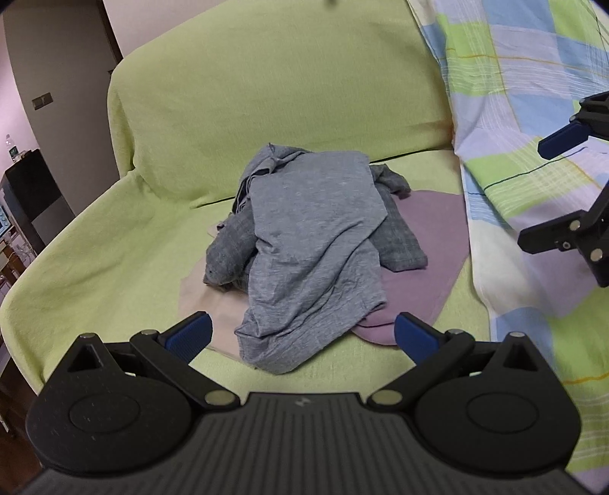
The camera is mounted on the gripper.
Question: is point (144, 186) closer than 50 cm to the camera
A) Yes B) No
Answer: B

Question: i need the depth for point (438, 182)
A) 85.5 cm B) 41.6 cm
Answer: B

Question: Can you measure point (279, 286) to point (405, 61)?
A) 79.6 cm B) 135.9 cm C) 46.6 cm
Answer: C

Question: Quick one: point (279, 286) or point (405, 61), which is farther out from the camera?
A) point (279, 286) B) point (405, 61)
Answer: B

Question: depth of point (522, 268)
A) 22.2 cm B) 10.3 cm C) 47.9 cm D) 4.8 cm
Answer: A

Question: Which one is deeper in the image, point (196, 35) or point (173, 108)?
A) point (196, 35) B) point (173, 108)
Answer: B

